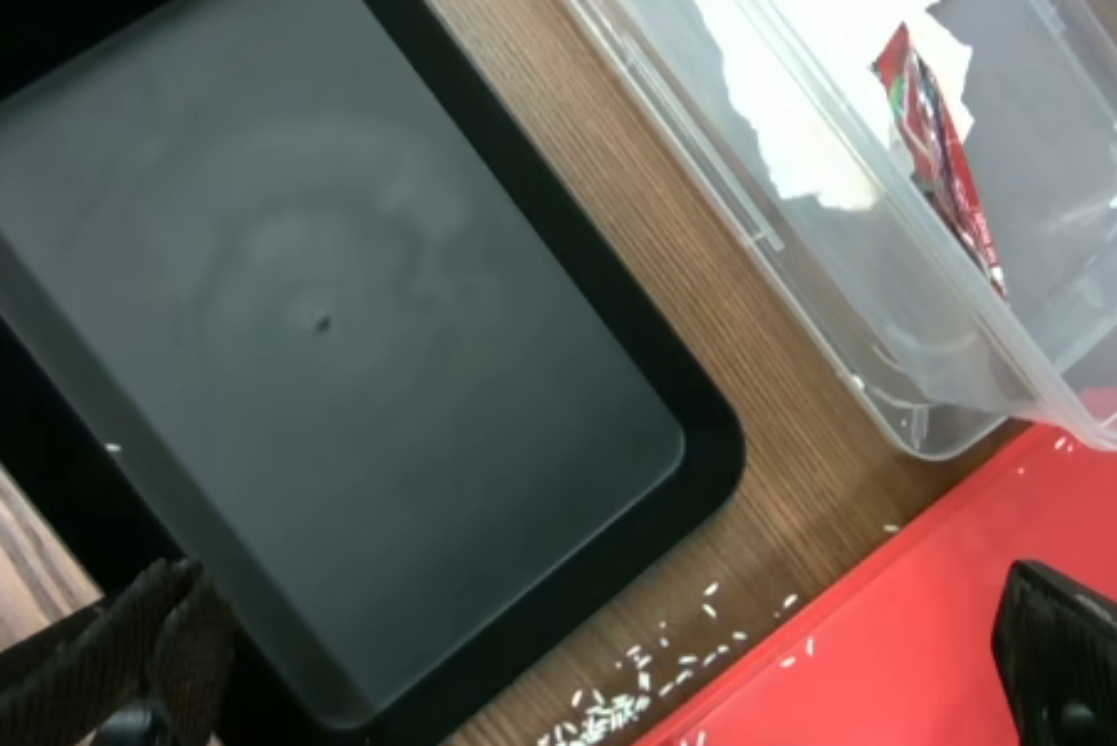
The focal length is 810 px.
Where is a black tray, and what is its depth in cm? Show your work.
Pixel: (206, 229)
Edge pixels: (27, 491), (502, 109)
Span in pixels = sqrt((502 - 27)**2 + (491 - 109)**2) = 610 px
Actual span ~ 20.3 cm
Distance from the camera = focal length * actual span / span in pixels = 810 * 20.3 / 610 = 27.0 cm
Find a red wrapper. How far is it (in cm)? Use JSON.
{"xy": [927, 132], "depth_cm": 27.9}
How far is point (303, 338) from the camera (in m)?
0.289
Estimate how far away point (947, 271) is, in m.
0.227
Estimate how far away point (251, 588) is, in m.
0.278
